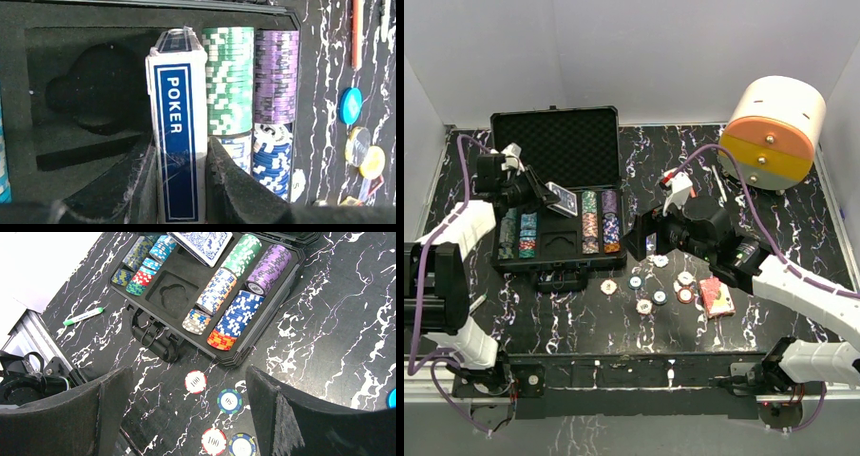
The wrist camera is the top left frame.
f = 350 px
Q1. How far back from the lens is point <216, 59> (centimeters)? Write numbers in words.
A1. Twenty-one centimetres

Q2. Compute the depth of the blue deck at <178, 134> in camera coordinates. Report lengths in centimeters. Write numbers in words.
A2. Twelve centimetres

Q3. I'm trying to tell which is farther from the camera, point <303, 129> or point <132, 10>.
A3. Point <303, 129>

